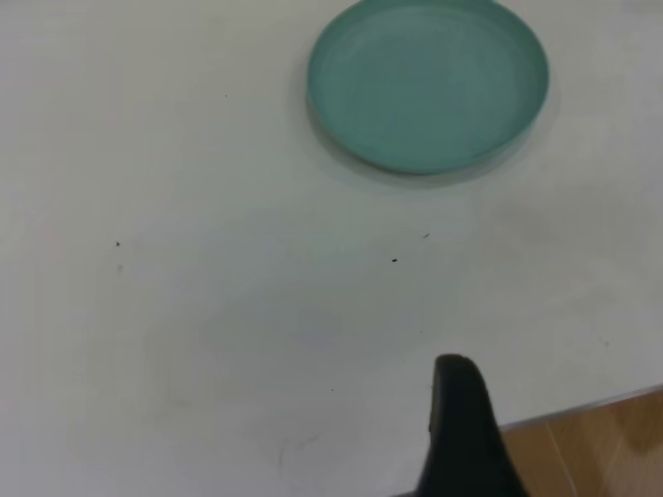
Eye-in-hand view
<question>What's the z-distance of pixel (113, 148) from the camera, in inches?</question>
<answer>Approx. 20.7 inches.</answer>
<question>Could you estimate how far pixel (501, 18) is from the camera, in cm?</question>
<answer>Approx. 54.6 centimeters.</answer>
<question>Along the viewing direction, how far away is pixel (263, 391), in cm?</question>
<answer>Approx. 43.0 centimeters.</answer>
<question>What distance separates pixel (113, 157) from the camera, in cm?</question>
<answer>Approx. 52.1 centimeters.</answer>
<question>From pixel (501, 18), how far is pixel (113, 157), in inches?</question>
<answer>Approx. 13.6 inches.</answer>
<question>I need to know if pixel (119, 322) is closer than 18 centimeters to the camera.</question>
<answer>No.</answer>
